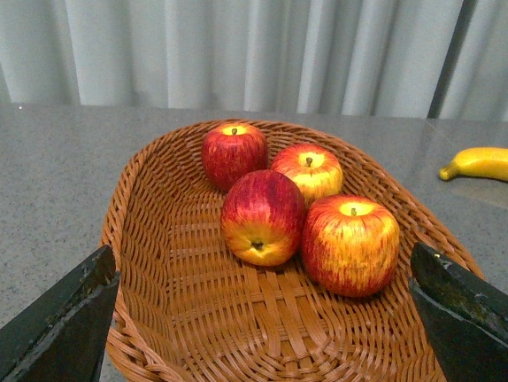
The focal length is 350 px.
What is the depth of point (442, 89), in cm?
64.0
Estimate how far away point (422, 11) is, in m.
0.576
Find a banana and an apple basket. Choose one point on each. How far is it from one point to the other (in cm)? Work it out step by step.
Banana: pixel (487, 162), depth ≈ 43.9 cm
Apple basket: pixel (202, 315), depth ≈ 24.5 cm
Offset in the image plane ≈ 36.3 cm
Depth offset = 43.9 - 24.5 = 19.4 cm
Distance = √(offset in the image plane² + depth offset²) = √(36.3² + 19.4²) = 41.2 cm
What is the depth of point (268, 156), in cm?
37.0
